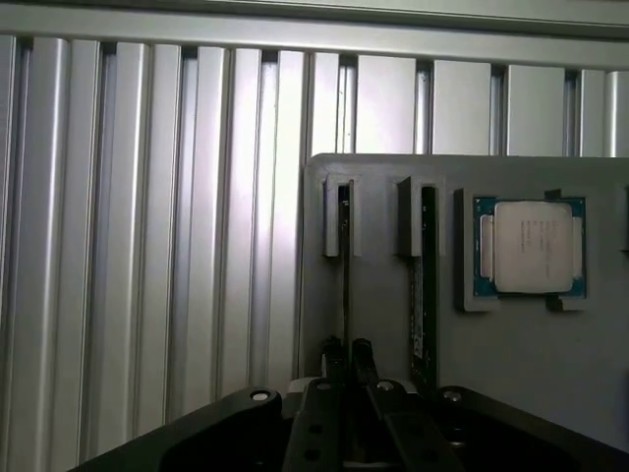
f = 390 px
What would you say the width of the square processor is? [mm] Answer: 51
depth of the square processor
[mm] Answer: 174
